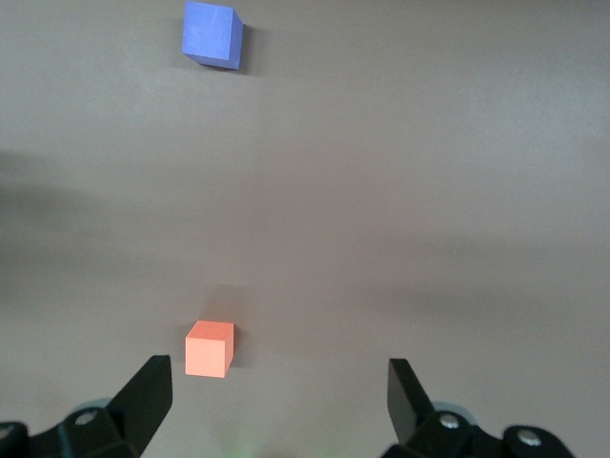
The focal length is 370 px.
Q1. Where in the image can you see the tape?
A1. I don't see any tape in this image.

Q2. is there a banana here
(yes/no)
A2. no

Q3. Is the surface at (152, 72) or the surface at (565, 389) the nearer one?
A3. the surface at (152, 72)

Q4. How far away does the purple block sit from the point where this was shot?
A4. roughly 44.9 cm

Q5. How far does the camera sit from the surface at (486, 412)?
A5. roughly 62.6 cm

